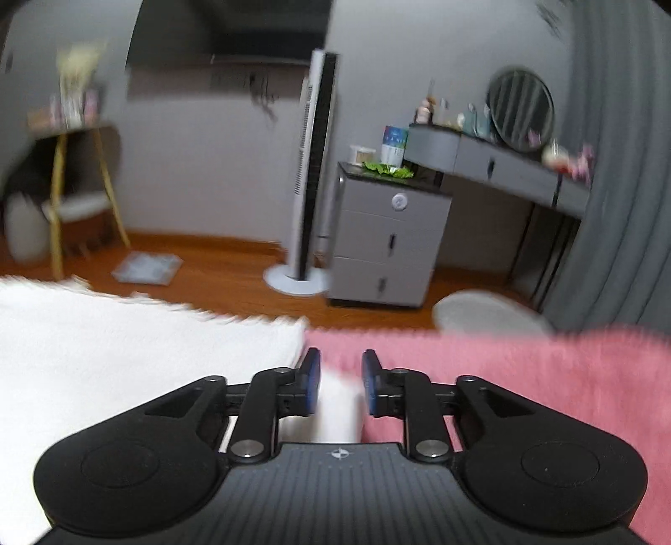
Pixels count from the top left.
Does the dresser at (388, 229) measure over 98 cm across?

No.

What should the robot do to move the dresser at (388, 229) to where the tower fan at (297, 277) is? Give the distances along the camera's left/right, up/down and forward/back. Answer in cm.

Left by 36.7 cm / down by 17.1 cm / forward by 26.0 cm.

